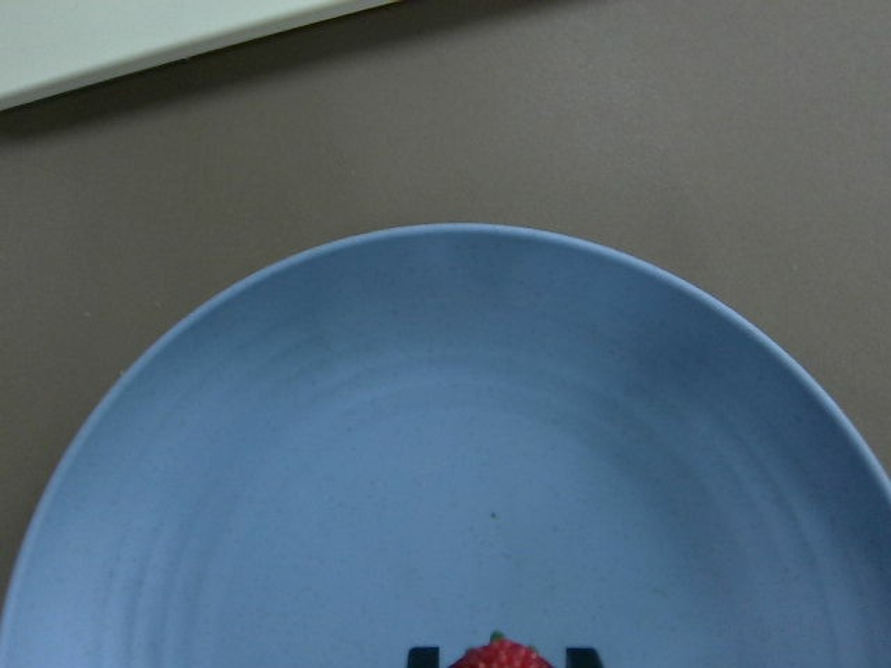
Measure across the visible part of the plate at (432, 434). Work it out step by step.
True span ≈ 19.1 cm
Edge pixels: (71, 446), (865, 446)
Span in pixels = 865 − 71 = 794 px
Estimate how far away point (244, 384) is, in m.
0.179
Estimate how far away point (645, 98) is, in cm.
20.0
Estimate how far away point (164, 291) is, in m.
0.204
